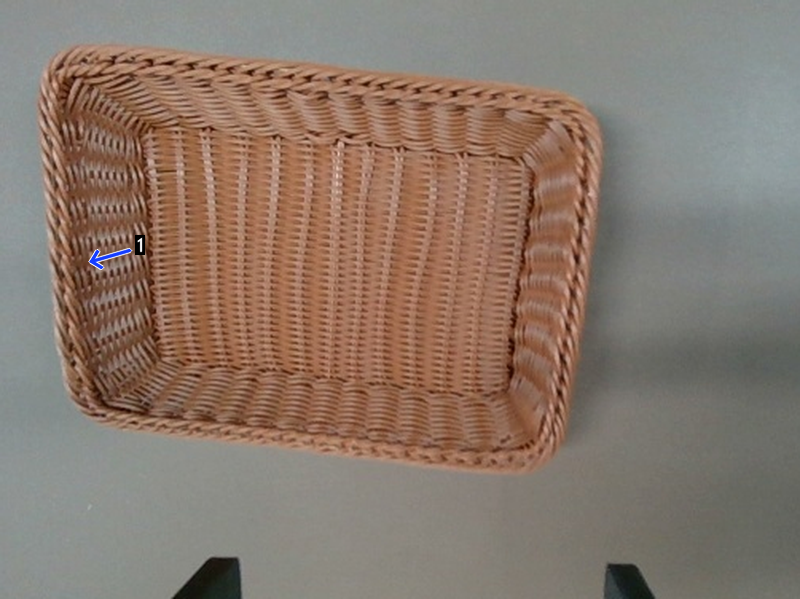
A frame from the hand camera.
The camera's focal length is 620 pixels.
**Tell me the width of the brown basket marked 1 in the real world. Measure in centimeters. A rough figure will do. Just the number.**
24

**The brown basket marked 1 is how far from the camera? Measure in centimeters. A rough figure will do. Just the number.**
42

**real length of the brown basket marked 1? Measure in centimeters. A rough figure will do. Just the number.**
35

